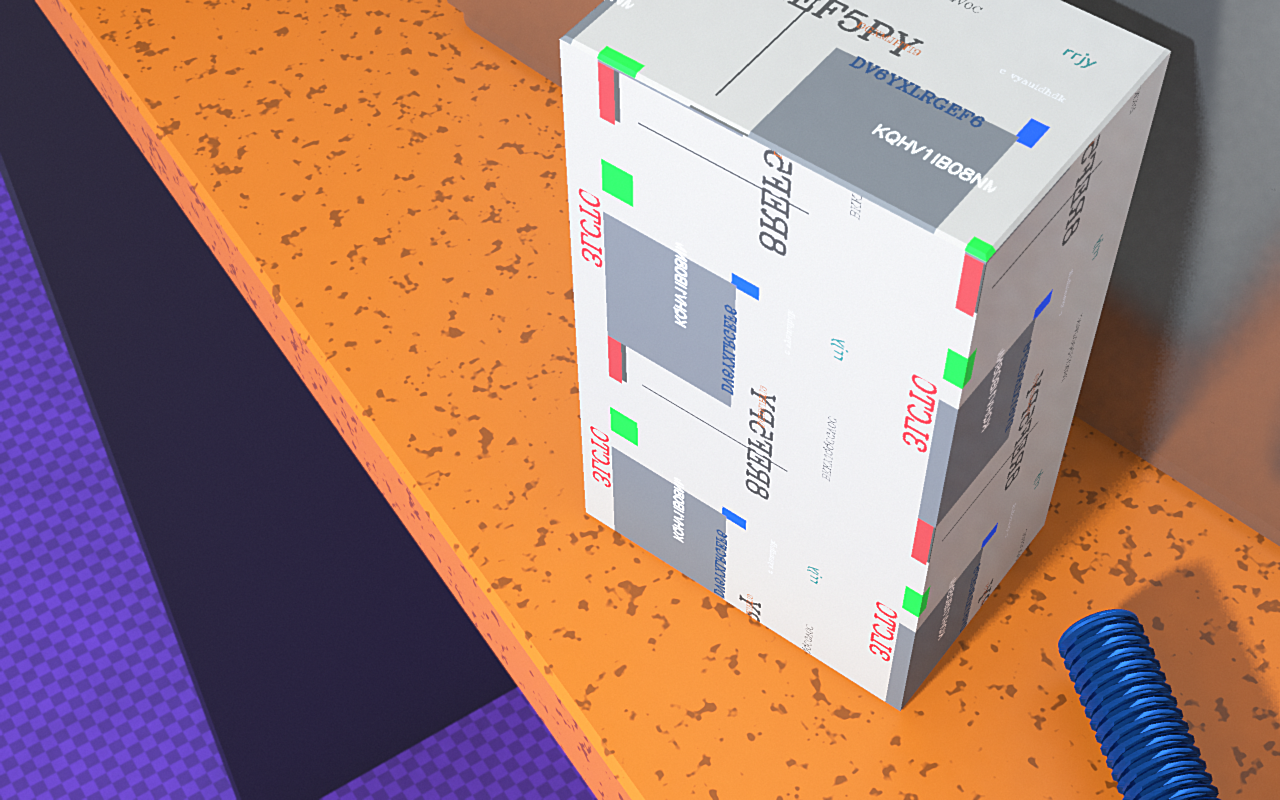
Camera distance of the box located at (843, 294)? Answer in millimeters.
368 millimetres
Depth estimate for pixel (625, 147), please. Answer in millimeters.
381 millimetres
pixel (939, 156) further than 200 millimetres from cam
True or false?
true
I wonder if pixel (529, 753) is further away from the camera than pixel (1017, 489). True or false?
true
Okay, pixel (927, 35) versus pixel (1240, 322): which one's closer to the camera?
pixel (927, 35)
